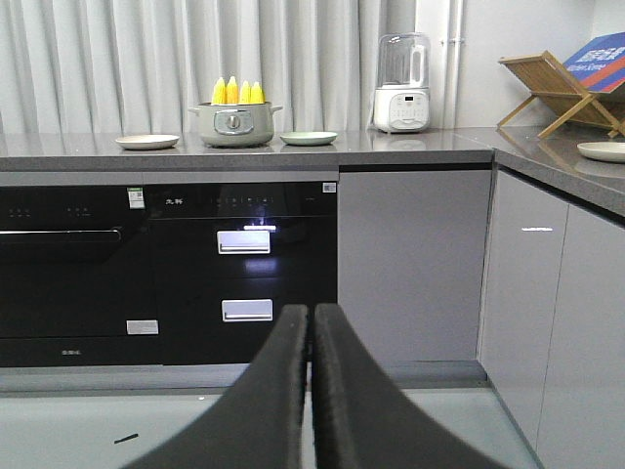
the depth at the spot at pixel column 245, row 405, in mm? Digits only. 74
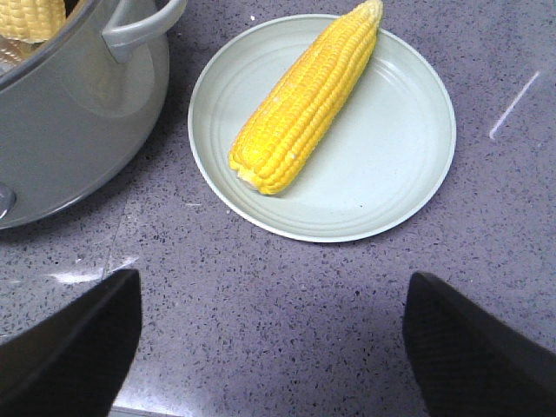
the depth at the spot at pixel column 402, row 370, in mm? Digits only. 277
